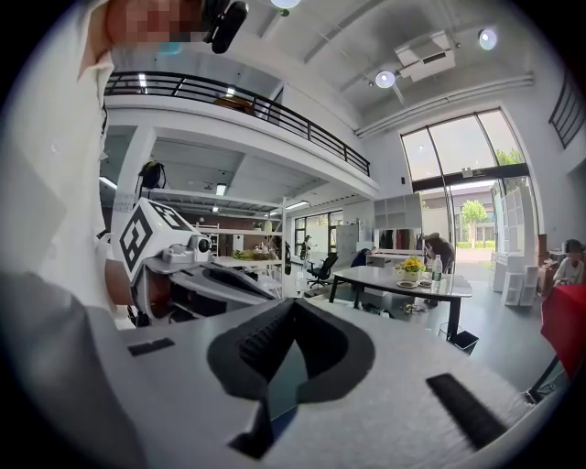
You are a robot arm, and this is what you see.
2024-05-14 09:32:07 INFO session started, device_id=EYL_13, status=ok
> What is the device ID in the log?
The device ID is EYL_13.
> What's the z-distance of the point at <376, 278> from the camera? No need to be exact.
I'd estimate 1.1 m.
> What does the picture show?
A fisheye view from a gripper shows a bright, high-ceilinged room with a balcony, a table, large windows and a few people.
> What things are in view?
In view are a gripper, a table, yellow flowers, a bottle, an office chair, ceiling lights, a balcony railing, large windows and some people.
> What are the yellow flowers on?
The yellow flowers are on the table with dark legs.
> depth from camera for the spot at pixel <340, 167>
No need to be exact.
2.9 m or so.
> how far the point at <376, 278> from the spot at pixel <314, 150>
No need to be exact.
About 2.3 m.
